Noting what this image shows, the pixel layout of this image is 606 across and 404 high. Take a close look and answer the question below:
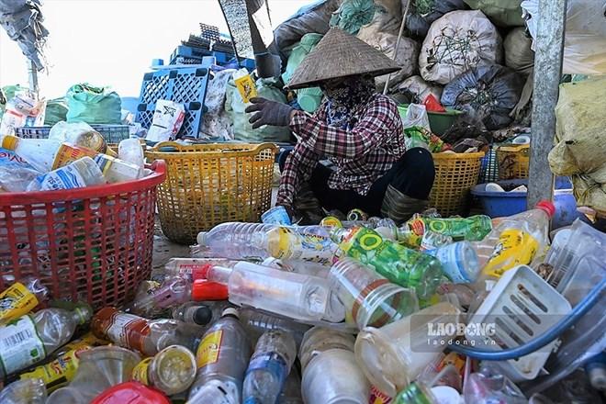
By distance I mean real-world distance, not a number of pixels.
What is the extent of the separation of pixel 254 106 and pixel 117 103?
3117 millimetres

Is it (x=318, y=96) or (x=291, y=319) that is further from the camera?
(x=318, y=96)

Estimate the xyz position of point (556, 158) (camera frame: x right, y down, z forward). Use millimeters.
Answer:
(734, -126, 1304)

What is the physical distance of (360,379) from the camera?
81 cm

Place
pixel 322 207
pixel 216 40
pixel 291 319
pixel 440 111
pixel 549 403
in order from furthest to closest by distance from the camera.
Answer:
pixel 216 40
pixel 440 111
pixel 322 207
pixel 291 319
pixel 549 403

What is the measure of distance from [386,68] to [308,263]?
3.76ft

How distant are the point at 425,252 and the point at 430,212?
95cm

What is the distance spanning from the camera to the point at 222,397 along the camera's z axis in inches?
30.1

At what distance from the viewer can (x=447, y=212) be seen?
2344 millimetres

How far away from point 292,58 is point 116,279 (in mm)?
3489

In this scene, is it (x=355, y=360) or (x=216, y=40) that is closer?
(x=355, y=360)

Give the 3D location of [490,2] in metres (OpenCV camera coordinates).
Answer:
(1.47, -1.56, 3.53)

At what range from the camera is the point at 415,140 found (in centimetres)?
244

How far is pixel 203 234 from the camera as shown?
156cm

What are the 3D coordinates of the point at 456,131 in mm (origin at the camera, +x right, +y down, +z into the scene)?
(1011, -462, 2965)

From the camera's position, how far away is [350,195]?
2.17 m

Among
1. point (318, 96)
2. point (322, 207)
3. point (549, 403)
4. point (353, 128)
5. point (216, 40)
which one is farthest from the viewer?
point (216, 40)

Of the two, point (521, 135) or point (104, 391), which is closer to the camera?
point (104, 391)

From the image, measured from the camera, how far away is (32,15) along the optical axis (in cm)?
441

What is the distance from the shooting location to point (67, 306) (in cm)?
109

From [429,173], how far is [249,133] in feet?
8.34

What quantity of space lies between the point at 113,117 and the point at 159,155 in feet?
9.29

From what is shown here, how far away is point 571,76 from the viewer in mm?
3127
